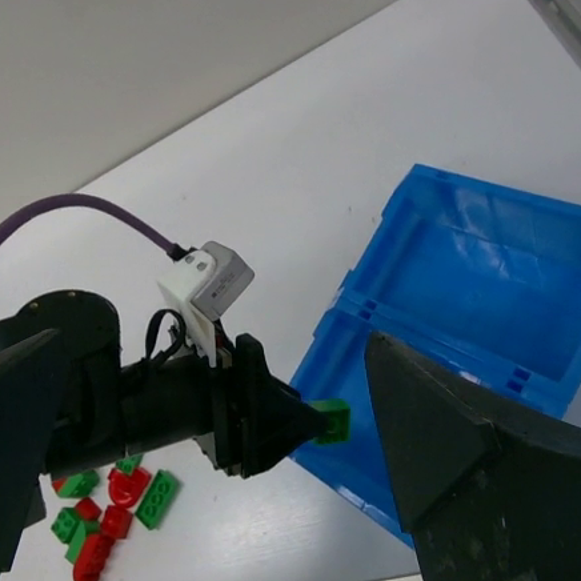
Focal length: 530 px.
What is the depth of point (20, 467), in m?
0.118
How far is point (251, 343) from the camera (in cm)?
33.2
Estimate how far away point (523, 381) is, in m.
0.394
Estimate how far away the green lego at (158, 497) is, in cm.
61.2
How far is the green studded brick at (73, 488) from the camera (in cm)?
66.0
